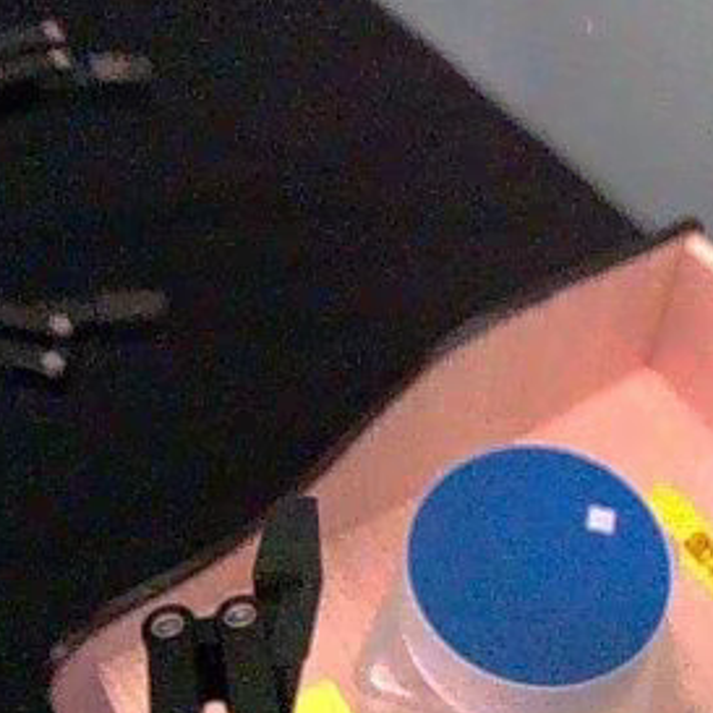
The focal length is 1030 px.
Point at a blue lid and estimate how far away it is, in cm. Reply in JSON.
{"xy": [541, 562], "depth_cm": 20.0}
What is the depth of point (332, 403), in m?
0.401
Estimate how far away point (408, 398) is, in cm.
24.5
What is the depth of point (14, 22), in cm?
58.7
